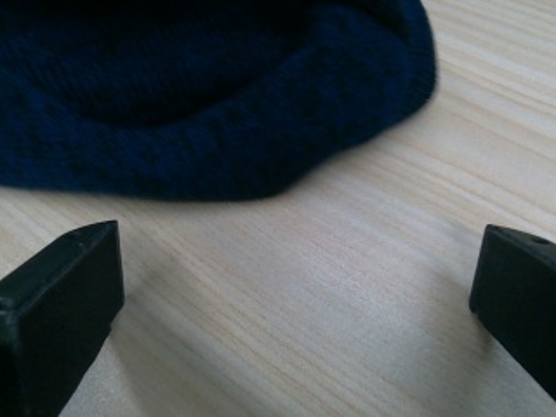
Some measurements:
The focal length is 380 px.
[request] what depth is pixel column 476, row 244 at
[cm] Digits only.
[reply] 11.0
[request] From the camera's point of view, which is nearer: pixel column 456, row 348 or pixel column 56, row 32?
[reply] pixel column 456, row 348
[request] How far does pixel column 119, row 28 lie from the point of view of this shot in cm? Digits only.
[reply] 13.4
[request] depth of pixel column 52, row 230
[cm] Digits only.
[reply] 10.5
